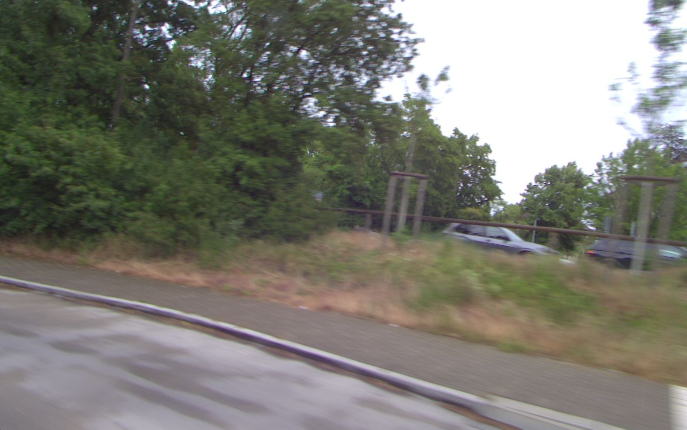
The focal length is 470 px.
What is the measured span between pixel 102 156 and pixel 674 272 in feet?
40.1

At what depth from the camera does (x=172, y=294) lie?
8124 millimetres

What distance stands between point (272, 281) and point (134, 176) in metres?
4.73

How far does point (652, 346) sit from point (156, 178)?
429 inches

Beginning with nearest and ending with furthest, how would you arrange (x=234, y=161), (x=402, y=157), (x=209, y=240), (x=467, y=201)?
1. (x=209, y=240)
2. (x=234, y=161)
3. (x=402, y=157)
4. (x=467, y=201)

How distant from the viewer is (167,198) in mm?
11702

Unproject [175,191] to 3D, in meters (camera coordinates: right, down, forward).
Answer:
(-4.18, -0.56, 11.92)

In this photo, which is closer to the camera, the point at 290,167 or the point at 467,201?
the point at 290,167

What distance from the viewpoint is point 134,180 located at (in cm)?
1180

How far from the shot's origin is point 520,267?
959cm

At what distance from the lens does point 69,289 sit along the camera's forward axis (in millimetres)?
7551

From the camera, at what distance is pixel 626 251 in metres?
14.8

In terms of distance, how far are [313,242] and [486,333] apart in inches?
221

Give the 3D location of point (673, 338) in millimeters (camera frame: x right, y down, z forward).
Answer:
(4767, 1718, 6424)

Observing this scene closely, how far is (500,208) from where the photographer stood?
126 feet

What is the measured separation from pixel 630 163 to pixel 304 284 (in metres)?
28.9

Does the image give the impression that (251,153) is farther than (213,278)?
Yes

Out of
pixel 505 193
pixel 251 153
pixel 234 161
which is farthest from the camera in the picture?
pixel 505 193

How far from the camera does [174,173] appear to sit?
12.2m

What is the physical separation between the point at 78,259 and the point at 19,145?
2875 mm

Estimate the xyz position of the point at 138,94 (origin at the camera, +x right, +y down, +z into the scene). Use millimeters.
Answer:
(-6508, -3671, 15400)

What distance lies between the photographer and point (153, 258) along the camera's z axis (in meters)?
10.8

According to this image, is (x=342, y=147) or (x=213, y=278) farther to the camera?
(x=342, y=147)
